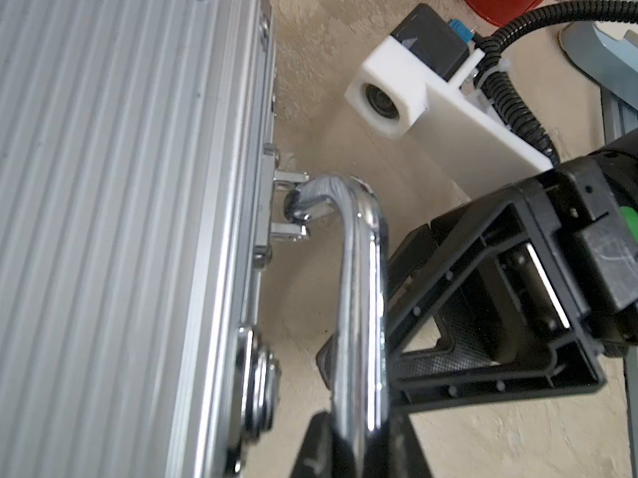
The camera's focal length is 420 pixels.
**Question:** Using depth, how far is the surface at x=607, y=416 from the surface at x=66, y=86? Report lengths in cm. A rough figure will do. Reply in plain English.
**Answer:** Between the surface at x=607, y=416 and the surface at x=66, y=86, the distance is 34 cm.

**Question:** What's the depth of the surface at x=563, y=250 in this frame? Report lengths in cm. A rough figure will do. Reply in plain English.
**Answer:** The distance from the camera to the surface at x=563, y=250 is 14 cm.

**Question:** What's the camera's distance to the surface at x=66, y=86? Report lengths in cm. A rough figure will do. Reply in plain English.
**Answer:** The z-distance from the camera to the surface at x=66, y=86 is 10 cm.

**Question:** Roughly how far is the surface at x=213, y=83 from the surface at x=424, y=380 in the actual scene? Report lengths in cm. A rough figure will do. Reply in plain English.
**Answer:** distance from the surface at x=213, y=83 to the surface at x=424, y=380 is roughly 10 cm

**Question:** Please tell me the depth of the surface at x=593, y=293 as seen from the camera. Report lengths in cm. A rough figure will do. Reply in plain English.
**Answer:** The distance from the camera to the surface at x=593, y=293 is 13 cm.

**Question:** Say which is nearer to the lens: the surface at x=213, y=83 or the surface at x=612, y=117. Reply in plain English.
**Answer:** Of the surface at x=213, y=83 and the surface at x=612, y=117, the shallower in depth is the surface at x=213, y=83.

**Question:** Depth estimate for the surface at x=424, y=380, please. Report lengths in cm. A rough figure will do. Reply in plain English.
**Answer:** The z-distance from the camera to the surface at x=424, y=380 is 13 cm.

